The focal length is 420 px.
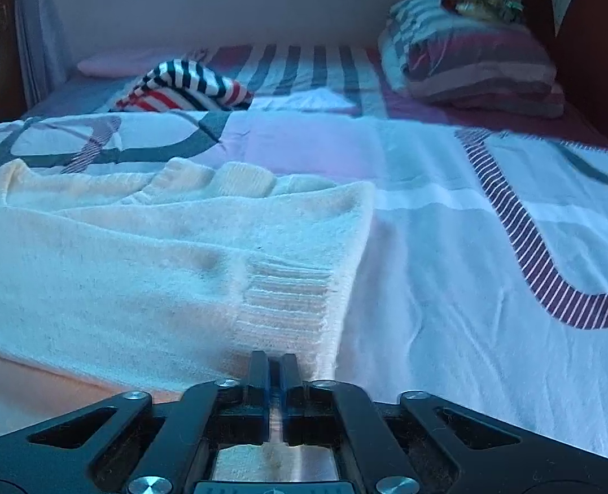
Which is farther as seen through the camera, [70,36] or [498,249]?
[70,36]

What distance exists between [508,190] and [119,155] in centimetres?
30.1

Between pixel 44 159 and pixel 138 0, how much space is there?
166.7 centimetres

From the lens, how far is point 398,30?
1.330 meters

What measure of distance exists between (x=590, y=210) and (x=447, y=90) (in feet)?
3.083

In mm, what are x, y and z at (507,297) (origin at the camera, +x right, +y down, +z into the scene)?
(106, 25, 200)

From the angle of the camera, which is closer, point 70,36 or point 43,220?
point 43,220

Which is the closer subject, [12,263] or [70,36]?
[12,263]

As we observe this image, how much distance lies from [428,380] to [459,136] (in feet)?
0.833

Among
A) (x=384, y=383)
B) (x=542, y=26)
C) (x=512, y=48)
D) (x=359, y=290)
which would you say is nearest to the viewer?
(x=384, y=383)

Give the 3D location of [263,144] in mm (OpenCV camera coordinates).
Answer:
(-30, -79, 317)

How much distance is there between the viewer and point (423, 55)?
1.113 metres

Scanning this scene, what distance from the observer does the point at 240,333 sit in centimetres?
15.9

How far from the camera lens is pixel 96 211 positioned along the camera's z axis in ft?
0.786

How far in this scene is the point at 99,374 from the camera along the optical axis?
14.9 centimetres

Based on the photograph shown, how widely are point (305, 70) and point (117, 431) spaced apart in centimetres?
143.2

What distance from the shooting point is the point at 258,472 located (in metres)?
0.114

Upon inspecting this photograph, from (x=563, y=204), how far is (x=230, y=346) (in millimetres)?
260

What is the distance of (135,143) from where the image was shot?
1.079ft

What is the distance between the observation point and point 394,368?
16.7cm

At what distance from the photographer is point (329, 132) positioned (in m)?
0.338

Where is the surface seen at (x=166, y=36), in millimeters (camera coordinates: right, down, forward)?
(-596, -946, 1646)

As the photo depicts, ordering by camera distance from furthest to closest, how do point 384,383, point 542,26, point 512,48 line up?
point 542,26 → point 512,48 → point 384,383
